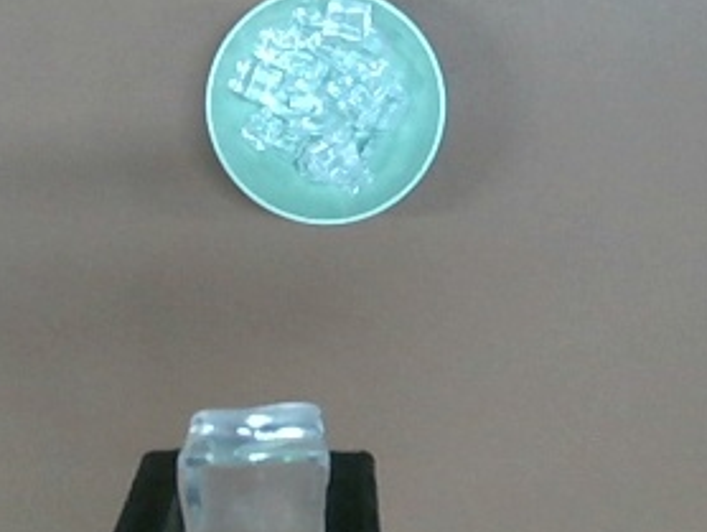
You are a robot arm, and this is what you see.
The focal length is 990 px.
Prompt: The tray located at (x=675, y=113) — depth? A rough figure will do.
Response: No tray in this image.

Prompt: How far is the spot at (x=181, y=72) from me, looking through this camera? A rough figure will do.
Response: 59 cm.

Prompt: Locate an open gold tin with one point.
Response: Not visible.

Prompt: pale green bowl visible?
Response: Yes.

